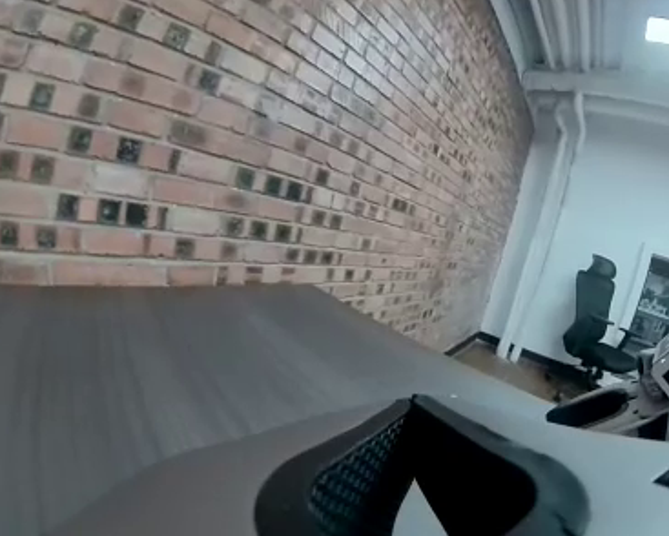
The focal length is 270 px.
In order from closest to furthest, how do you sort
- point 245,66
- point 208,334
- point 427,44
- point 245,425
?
point 245,425
point 208,334
point 245,66
point 427,44

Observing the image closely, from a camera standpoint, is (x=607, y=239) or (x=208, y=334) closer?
(x=208, y=334)

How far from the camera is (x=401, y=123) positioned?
3.084 feet

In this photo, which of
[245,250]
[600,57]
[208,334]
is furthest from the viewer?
[600,57]

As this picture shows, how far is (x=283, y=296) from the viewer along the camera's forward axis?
2.186ft

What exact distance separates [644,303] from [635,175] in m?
1.204

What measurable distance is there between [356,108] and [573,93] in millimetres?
2025

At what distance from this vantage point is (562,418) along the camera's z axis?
205 mm

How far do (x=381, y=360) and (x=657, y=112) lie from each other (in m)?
2.709

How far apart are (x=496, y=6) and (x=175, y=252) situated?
202.1 centimetres

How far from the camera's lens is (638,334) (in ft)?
4.708

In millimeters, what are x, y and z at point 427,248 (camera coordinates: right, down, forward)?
(467, -98, 1342)

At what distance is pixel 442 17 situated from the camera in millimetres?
850

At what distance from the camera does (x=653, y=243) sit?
1.341 metres

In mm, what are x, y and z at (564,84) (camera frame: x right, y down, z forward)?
(1673, -1457, 1368)

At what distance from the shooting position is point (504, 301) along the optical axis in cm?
238.4

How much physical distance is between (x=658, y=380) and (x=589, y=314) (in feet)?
7.355

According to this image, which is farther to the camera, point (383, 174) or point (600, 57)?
point (600, 57)

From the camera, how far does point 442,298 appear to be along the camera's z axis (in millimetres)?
1659

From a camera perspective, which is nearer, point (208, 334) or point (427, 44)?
point (208, 334)

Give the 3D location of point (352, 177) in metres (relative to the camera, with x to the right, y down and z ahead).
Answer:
(0.051, -0.295, 0.880)

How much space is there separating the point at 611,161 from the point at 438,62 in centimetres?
214.1

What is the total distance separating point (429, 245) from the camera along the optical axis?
1.348 metres
